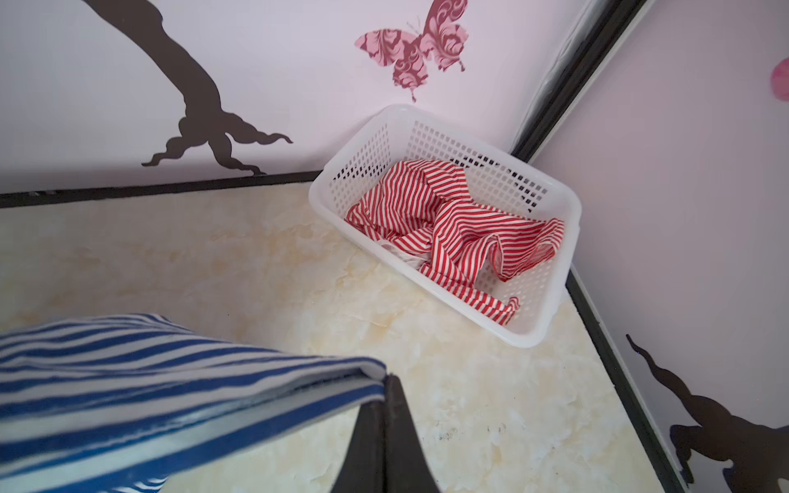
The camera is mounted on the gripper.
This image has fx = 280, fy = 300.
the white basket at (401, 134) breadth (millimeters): 363
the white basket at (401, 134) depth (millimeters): 527
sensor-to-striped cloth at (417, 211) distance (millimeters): 493
